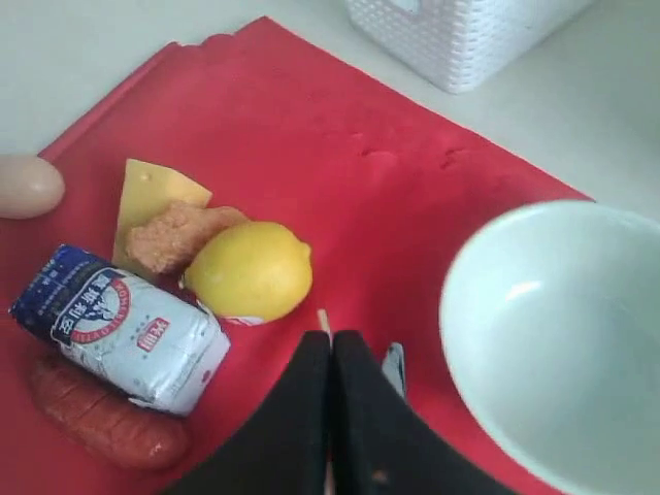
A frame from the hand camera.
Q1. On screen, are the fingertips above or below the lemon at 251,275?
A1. Below.

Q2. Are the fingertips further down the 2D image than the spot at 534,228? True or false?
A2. True.

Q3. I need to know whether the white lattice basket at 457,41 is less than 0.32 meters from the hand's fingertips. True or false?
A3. True.

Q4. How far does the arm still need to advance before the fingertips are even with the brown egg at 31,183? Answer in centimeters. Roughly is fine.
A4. 21 centimeters.

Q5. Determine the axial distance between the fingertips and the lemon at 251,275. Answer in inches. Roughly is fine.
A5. 5 inches.

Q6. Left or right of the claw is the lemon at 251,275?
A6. Left.

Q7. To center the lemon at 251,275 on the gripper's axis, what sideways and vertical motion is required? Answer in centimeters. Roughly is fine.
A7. 4 centimeters to the left / 4 centimeters down.

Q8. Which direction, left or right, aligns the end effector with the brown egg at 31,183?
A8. Left.

